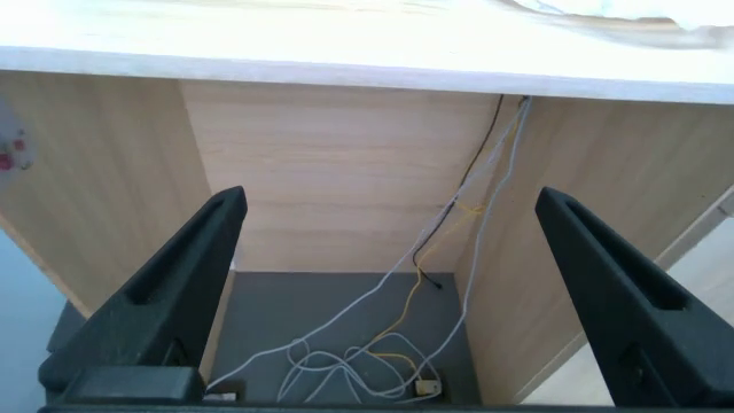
Operator: i need the depth for pixel [255, 239]
Robot: About 1099 mm
Operator: Figure out whether pixel [387, 348] or pixel [139, 87] is nearer the camera.
Robot: Pixel [139, 87]
Operator: distance from camera to pixel [555, 171]?
Robot: About 710 mm
Operator: Depth to pixel [421, 246], please.
Robot: About 1152 mm
Operator: does the camera sit more than 200 mm from pixel [580, 47]
Robot: Yep
